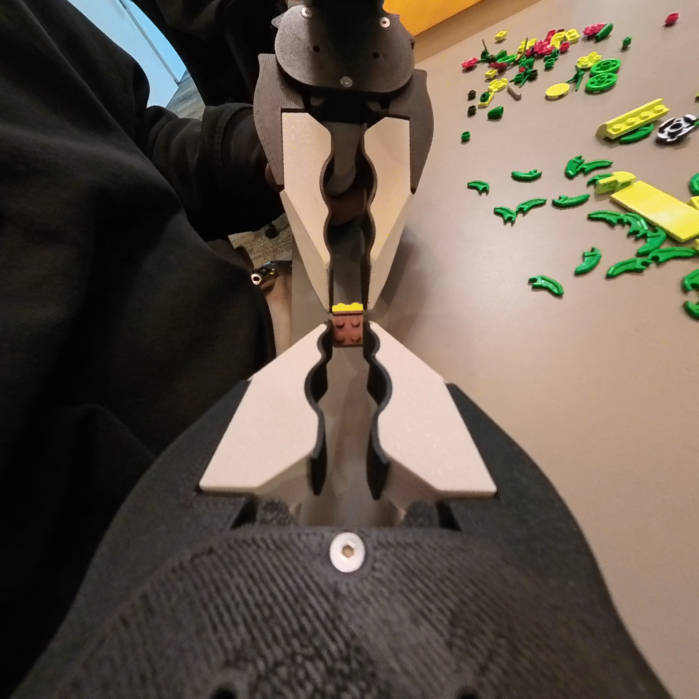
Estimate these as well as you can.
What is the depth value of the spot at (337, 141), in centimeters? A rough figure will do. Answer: 18 cm.
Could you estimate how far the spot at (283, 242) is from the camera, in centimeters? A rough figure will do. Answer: 131 cm.
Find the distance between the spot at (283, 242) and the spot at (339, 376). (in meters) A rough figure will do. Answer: 1.26 m.
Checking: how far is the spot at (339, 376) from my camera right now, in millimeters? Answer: 189 mm.
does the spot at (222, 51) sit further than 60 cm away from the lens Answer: Yes.
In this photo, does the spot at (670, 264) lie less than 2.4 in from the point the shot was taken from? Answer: No.
